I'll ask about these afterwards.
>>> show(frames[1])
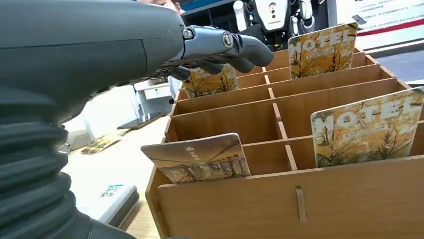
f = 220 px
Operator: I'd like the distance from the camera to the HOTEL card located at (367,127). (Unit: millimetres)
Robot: 117 mm
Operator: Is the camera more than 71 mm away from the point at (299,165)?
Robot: yes
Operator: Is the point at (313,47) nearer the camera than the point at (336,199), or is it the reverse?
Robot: the point at (336,199)
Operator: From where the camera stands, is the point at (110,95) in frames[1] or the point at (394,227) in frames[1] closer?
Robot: the point at (394,227) in frames[1]
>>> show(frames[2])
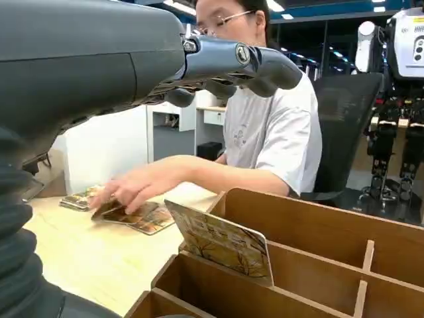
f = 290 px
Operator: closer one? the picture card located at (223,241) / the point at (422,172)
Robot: the picture card located at (223,241)
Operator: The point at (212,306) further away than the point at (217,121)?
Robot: no
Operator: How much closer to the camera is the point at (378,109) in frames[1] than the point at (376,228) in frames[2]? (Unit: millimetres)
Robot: 42 mm
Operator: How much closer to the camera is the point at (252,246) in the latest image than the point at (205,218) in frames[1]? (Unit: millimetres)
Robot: 27 mm
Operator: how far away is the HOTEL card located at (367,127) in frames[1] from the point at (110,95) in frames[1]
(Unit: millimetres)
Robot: 651 mm
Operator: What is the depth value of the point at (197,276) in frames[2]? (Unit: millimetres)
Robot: 164 mm
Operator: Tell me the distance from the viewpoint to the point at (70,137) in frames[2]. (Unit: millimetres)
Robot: 517 mm
